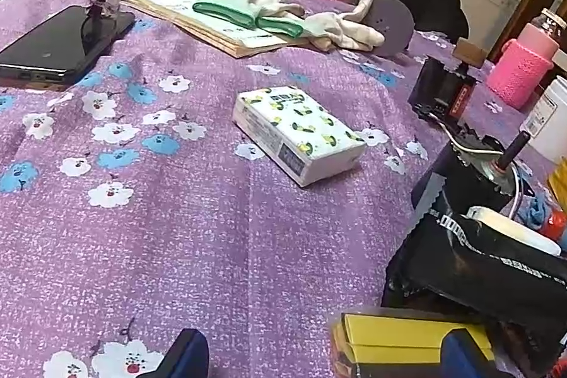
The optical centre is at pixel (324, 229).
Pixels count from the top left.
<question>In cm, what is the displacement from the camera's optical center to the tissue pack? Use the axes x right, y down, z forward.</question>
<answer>-1.6, -5.5, 21.8</answer>
